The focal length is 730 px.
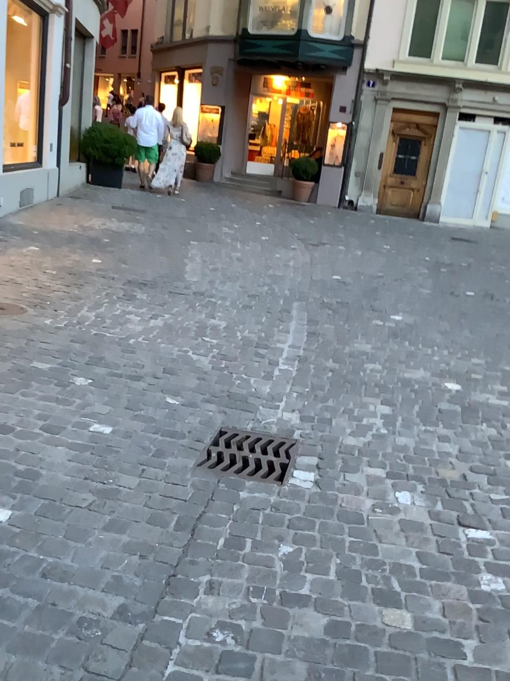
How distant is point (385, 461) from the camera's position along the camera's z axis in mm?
3201

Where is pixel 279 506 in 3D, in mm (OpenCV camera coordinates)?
(90, 614, 2700)

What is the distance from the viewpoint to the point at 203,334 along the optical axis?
4807mm

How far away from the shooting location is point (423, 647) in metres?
1.97

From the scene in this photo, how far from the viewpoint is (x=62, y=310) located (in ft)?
16.1

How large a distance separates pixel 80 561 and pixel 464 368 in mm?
3165

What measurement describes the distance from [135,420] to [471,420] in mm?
1730

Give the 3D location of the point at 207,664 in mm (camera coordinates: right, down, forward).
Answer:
(-121, 818, 1827)

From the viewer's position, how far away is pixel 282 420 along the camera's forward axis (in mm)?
3573

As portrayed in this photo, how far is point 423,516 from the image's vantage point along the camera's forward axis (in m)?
2.72

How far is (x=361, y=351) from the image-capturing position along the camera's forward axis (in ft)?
15.9

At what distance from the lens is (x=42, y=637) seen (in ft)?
5.99

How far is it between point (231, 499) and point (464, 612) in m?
0.93

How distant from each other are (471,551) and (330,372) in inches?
78.3

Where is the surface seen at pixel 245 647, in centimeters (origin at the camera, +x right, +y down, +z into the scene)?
(-3, 81, 191)

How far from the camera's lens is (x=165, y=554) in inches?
90.3

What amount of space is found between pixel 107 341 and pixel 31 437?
150 centimetres
